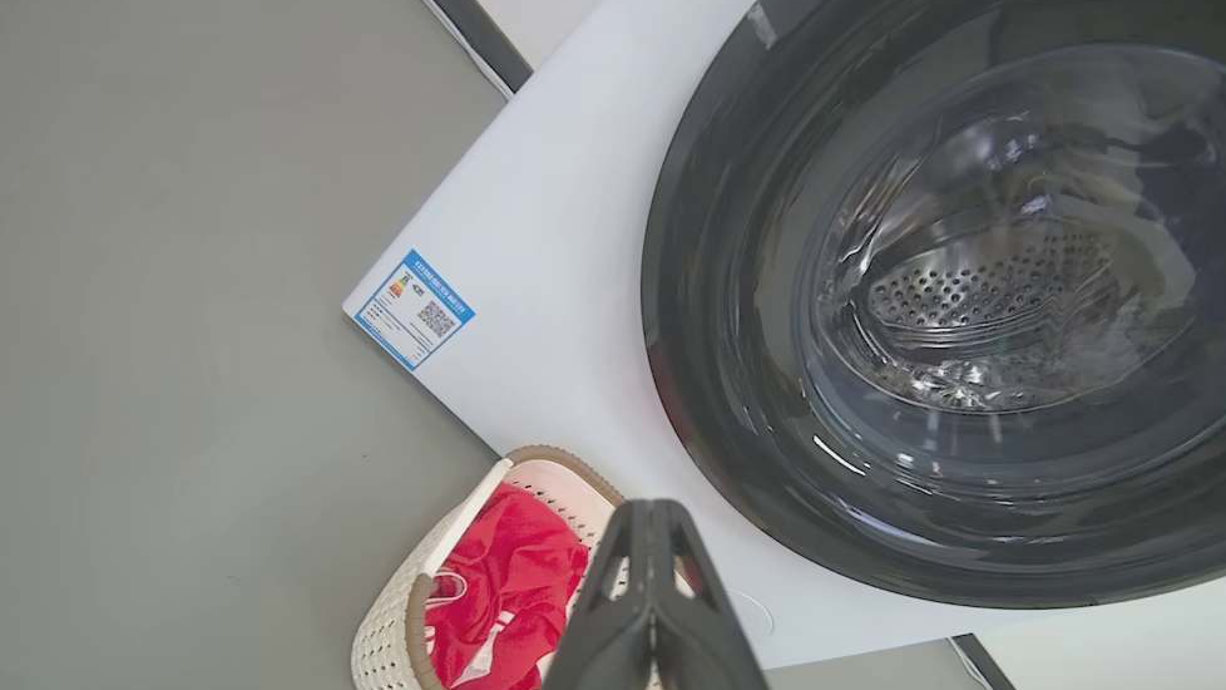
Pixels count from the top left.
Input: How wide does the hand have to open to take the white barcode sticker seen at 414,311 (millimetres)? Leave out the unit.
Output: 70
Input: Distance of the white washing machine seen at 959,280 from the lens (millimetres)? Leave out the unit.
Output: 431
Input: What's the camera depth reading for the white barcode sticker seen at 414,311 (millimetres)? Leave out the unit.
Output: 543
